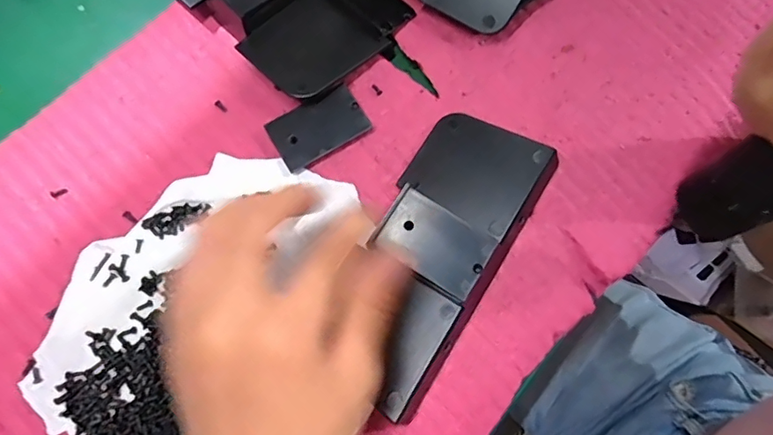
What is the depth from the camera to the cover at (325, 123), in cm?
31.4
